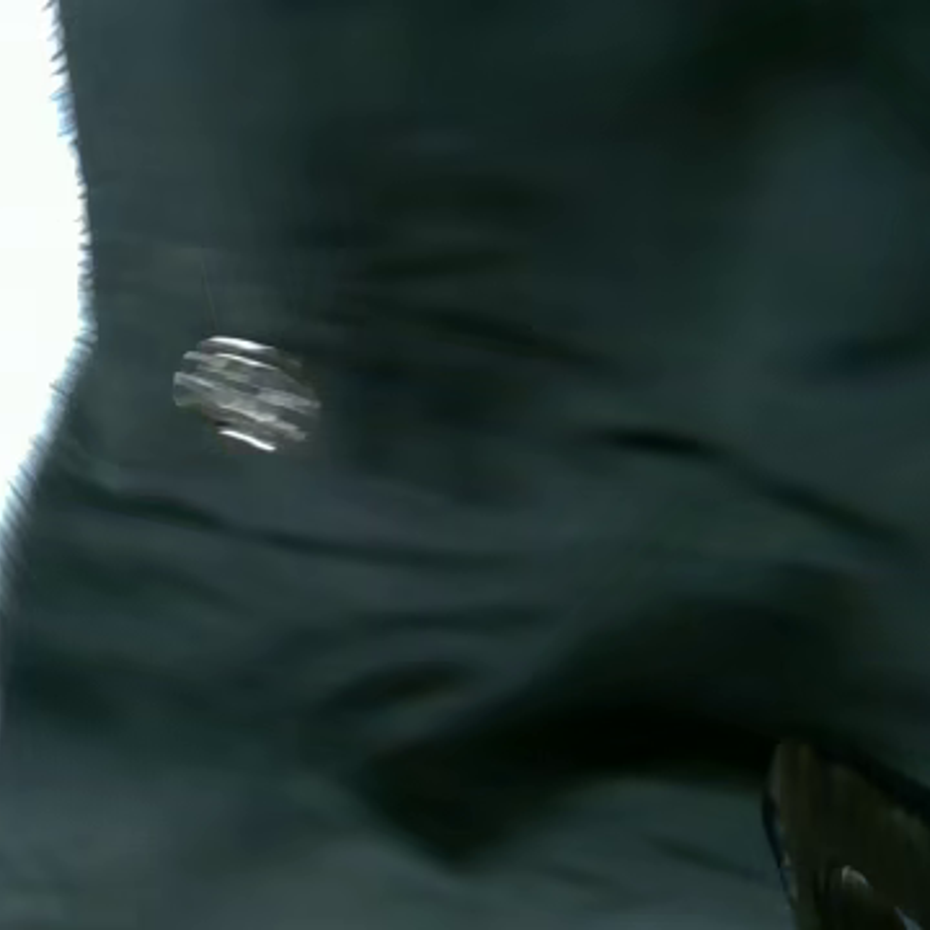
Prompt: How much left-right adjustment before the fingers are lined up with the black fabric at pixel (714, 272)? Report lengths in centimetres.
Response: 6.0 cm to the right to line up with the black fabric at pixel (714, 272).

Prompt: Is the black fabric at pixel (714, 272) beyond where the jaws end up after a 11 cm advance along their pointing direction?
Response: No.

